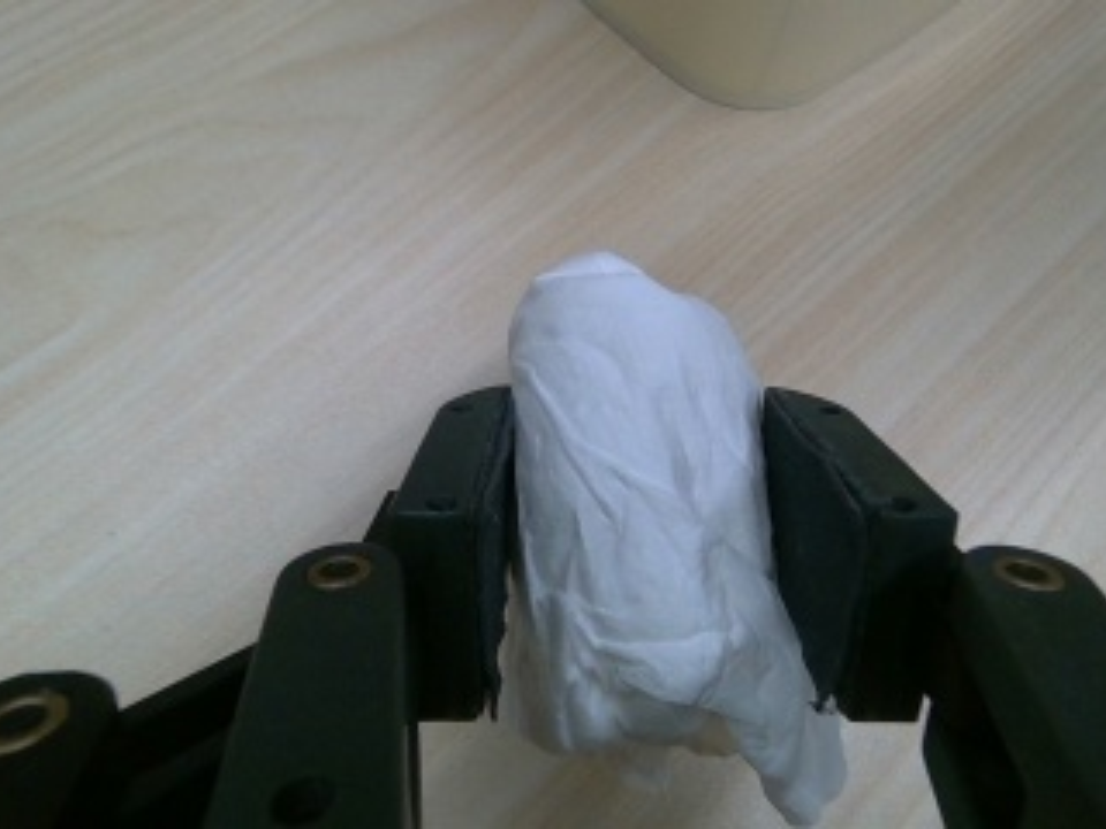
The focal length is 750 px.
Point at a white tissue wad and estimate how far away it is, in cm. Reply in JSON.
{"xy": [651, 647], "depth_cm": 8.5}
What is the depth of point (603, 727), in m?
0.087
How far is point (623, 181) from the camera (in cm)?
16.7
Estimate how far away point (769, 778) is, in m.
0.090
